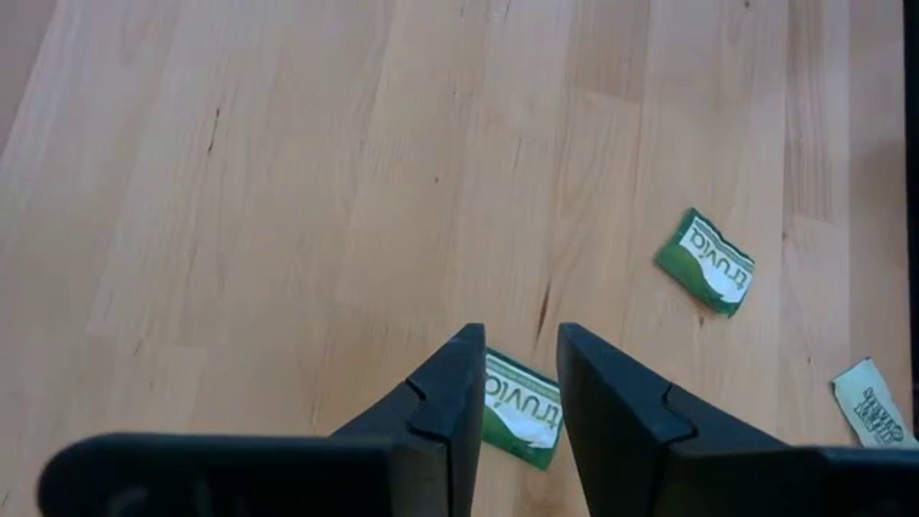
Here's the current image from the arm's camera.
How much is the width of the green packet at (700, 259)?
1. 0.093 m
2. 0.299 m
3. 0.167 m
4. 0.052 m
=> 4. 0.052 m
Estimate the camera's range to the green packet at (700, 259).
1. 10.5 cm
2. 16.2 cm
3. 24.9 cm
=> 3. 24.9 cm
